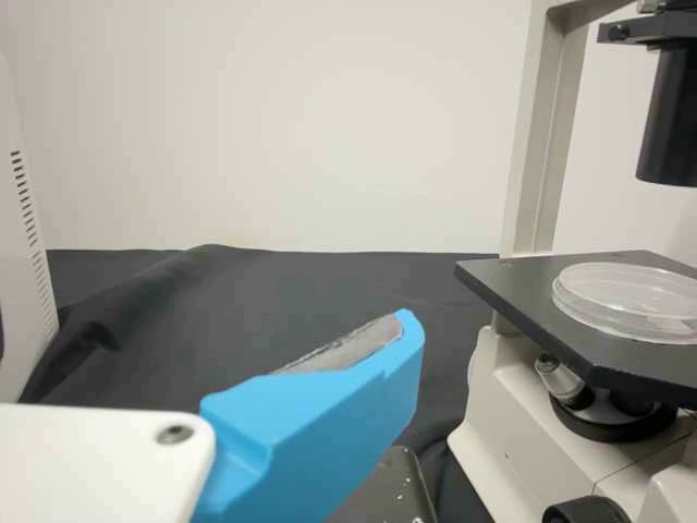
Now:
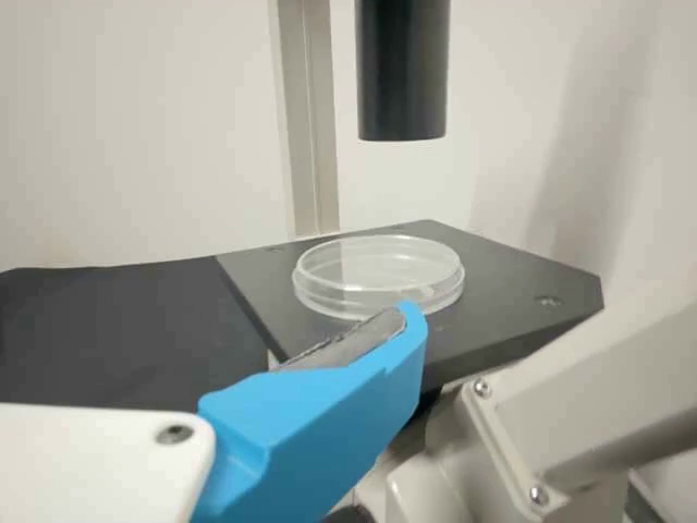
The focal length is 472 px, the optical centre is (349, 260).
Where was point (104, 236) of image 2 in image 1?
[281, 226]
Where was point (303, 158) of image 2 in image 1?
[533, 183]
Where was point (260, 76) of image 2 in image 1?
[441, 95]
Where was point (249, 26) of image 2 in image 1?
[440, 49]
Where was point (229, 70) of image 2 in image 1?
[413, 88]
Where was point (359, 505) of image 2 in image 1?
[607, 498]
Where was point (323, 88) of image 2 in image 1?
[566, 122]
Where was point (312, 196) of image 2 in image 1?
[534, 218]
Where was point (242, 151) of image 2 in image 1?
[411, 163]
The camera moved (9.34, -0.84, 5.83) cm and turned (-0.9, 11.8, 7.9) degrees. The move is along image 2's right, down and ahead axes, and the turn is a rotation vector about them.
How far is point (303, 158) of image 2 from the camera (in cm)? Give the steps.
Match in image 1: (533, 183)
Lens distortion: small
Corrected for the turn = (533, 183) rotated by (0.9, -11.8, -7.9) degrees = (417, 163)
Shift in x = 417 - 303 = 114 px
Pixels from centre = 417 - 349 = 68 px
Depth = (focal length * move right - pixels from centre * move ahead) / shift = (472 * 9.34 - 68 * 5.83) / 114 = (4408.48 - 396.44) / 114 = 4012.04 / 114 = 35.2 cm
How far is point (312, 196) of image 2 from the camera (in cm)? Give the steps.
Match in image 1: (534, 218)
Lens distortion: small
Corrected for the turn = (534, 218) rotated by (0.9, -11.8, -7.9) degrees = (422, 196)
Shift in x = 422 - 312 = 110 px
Pixels from centre = 422 - 349 = 73 px
Depth = (focal length * move right - pixels from centre * move ahead) / shift = (472 * 9.34 - 73 * 5.83) / 110 = (4408.48 - 425.59) / 110 = 3982.89 / 110 = 36.2 cm
